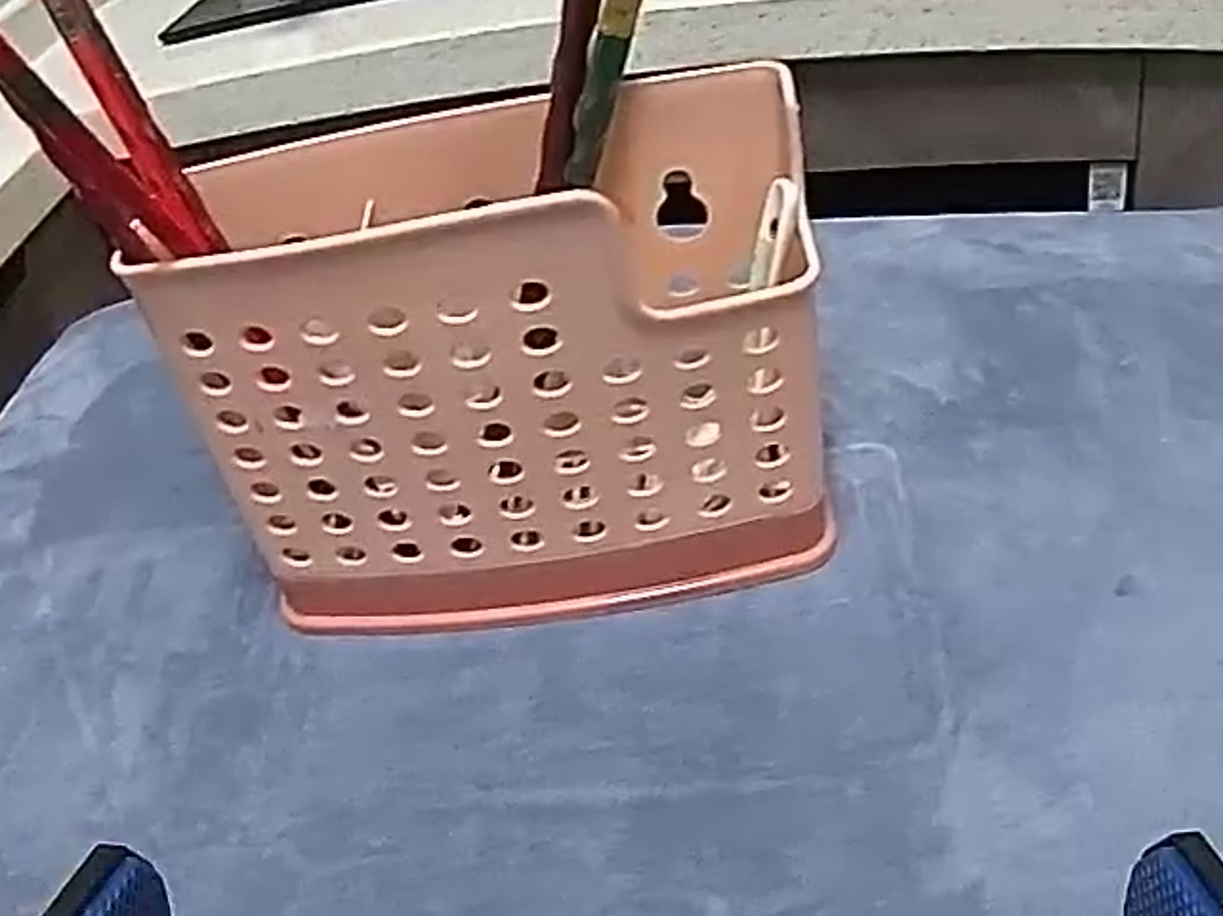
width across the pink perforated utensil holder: 17.7 cm
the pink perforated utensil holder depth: 31.6 cm
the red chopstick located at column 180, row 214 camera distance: 32.0 cm
